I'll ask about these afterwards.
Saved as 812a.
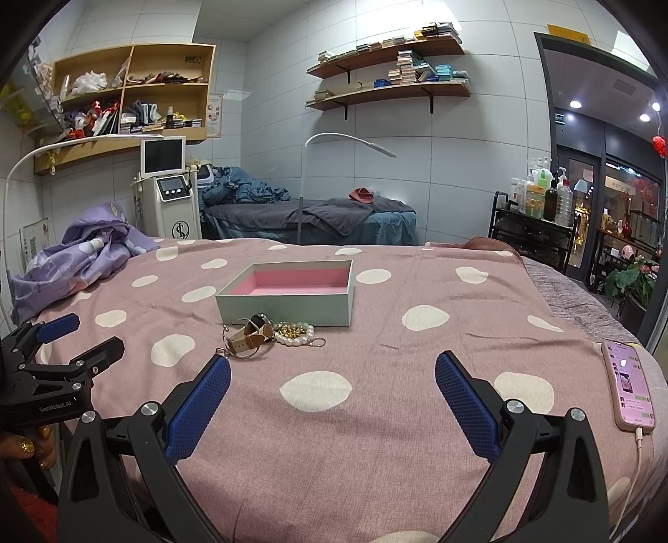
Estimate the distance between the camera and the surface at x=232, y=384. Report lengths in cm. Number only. 22.0
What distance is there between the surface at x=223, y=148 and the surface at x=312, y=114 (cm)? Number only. 132.6
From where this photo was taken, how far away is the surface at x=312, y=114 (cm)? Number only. 183.6
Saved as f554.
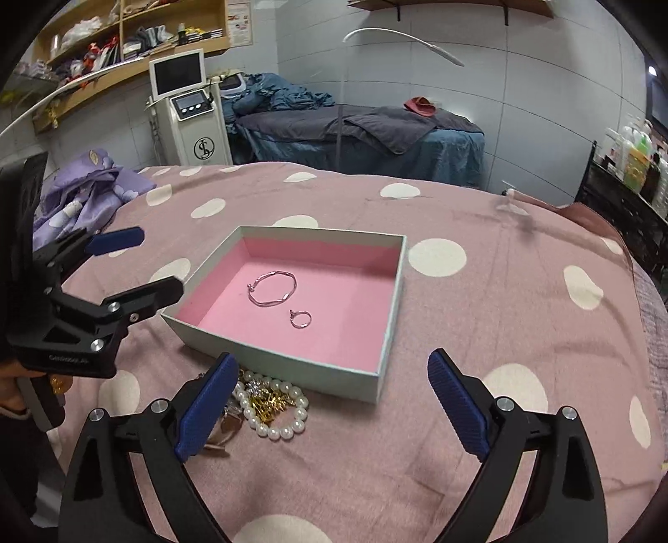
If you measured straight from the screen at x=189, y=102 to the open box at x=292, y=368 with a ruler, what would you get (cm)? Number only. 156.3
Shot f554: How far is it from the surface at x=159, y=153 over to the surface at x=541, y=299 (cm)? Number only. 179.9
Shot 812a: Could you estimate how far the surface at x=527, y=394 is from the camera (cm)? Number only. 17.6
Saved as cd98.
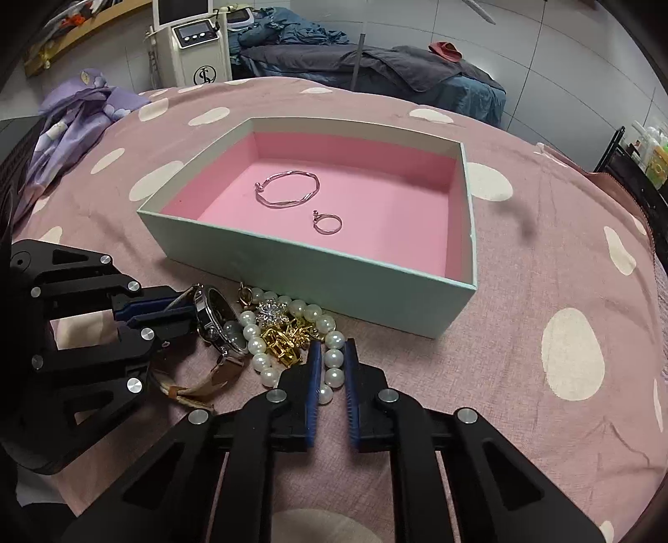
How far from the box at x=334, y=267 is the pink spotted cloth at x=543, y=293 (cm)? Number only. 14.9
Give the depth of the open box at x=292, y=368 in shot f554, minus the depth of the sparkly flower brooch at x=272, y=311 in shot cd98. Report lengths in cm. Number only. 3.3
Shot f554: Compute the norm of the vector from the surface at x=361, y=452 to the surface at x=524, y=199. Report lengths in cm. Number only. 49.6
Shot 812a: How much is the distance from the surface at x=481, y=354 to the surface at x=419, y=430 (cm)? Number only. 12.8
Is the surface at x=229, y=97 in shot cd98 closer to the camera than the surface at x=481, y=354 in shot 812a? No.
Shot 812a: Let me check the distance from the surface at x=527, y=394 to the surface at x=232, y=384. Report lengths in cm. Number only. 28.8
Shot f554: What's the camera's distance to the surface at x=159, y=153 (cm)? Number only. 116.2
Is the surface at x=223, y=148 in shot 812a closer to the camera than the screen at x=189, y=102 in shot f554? No.
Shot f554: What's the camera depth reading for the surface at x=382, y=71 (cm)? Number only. 121.9
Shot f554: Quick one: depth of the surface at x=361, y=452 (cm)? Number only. 14.3
